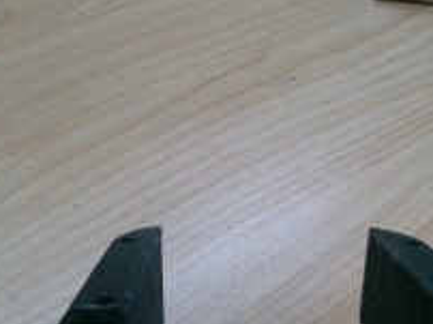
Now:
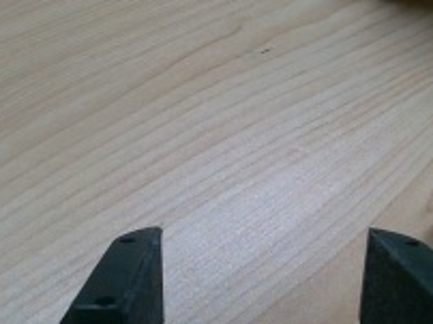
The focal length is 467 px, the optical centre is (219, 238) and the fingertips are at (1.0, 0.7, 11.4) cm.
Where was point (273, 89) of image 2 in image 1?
[298, 117]
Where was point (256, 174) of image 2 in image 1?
[280, 202]
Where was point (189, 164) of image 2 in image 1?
[216, 188]
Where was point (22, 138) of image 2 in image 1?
[51, 155]
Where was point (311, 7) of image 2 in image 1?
[336, 37]
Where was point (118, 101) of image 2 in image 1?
[147, 122]
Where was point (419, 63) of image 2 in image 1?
out of view
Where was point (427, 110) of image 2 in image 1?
out of view
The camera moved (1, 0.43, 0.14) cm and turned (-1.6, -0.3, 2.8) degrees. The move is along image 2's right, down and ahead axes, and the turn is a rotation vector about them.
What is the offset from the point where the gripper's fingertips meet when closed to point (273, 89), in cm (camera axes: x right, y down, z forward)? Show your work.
Match in image 1: (298, 117)
Lens distortion: small
Corrected for the turn = (298, 117) rotated by (1.6, 0.3, -2.8) degrees = (295, 99)
Disparity in x = 295 - 273 = 22 px
Pixels from centre = 295 - 219 = 76 px
Depth = (focal length * move right - pixels from centre * move ahead) / disparity = (467 * 1 - 76 * 0.14) / 22 = (467 - 10.64) / 22 = 456.36 / 22 = 20.7 cm
Right of the camera = (x - centre x) * depth / focal length = (273 - 219) * 20.7 / 467 = 2.4 cm
Down from the camera = (y - centre y) * depth / focal length = (89 - 238) * 20.7 / 467 = -6.6 cm
Offset = (right, down, depth) - fingertips = (2.4, -6.6, 20.7) - (1.0, 0.7, 11.4) = (1.4, -7.3, 9.3) cm
Between the fingers? no
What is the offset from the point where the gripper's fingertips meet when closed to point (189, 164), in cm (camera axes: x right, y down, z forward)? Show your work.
Match in image 1: (216, 188)
Lens distortion: small
Corrected for the turn = (216, 188) rotated by (1.6, 0.3, -2.8) degrees = (216, 175)
Disparity in x = 216 - 189 = 27 px
Pixels from centre = 216 - 219 = -3 px
Depth = (focal length * move right - pixels from centre * move ahead) / disparity = (467 * 1 - (-3) * 0.14) / 27 = (467 - (-0.42)) / 27 = 467.42 / 27 = 17.3 cm
Right of the camera = (x - centre x) * depth / focal length = (189 - 219) * 17.3 / 467 = -1.1 cm
Down from the camera = (y - centre y) * depth / focal length = (164 - 238) * 17.3 / 467 = -2.7 cm
Offset = (right, down, depth) - fingertips = (-1.1, -2.7, 17.3) - (1.0, 0.7, 11.4) = (-2.1, -3.4, 5.9) cm
Between the fingers? no
